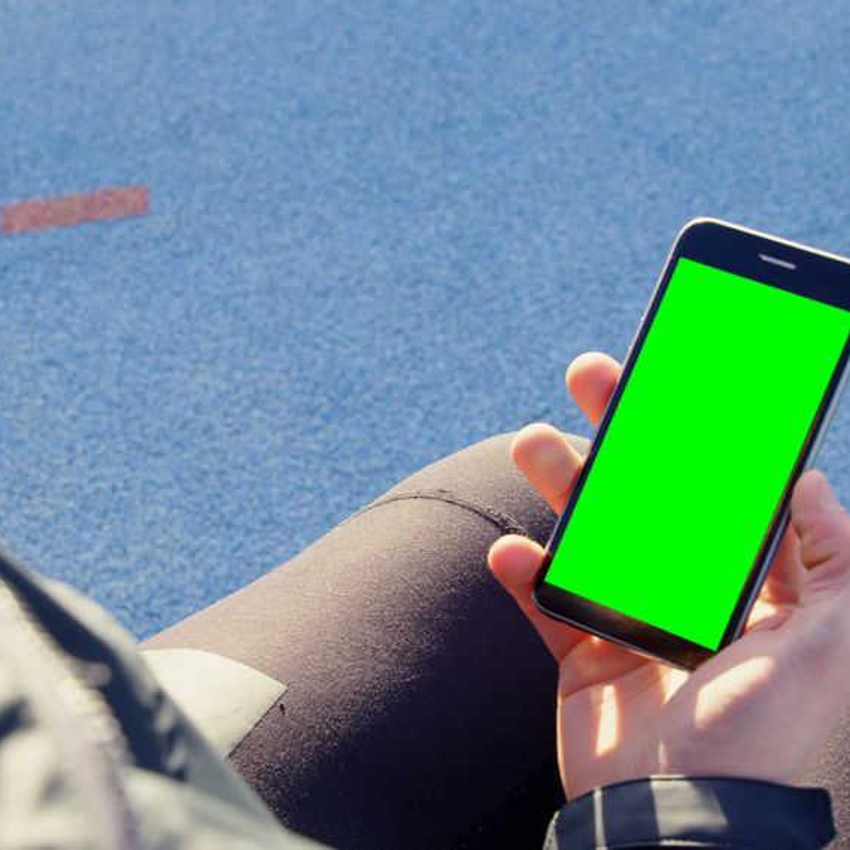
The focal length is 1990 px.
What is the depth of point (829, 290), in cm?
61.1
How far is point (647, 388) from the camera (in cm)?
61.8
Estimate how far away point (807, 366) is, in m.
0.608
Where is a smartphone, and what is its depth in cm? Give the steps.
Location: (706, 442)
Endpoints: (618, 641), (792, 242)
Size in the image = sqrt((792 - 618)**2 + (641 - 242)**2) = 435 px
Physical size ~ 13.4 cm
Distance from the camera = focal length * physical size / size in the image = 1990 * 13.4 / 435 = 61.3 cm
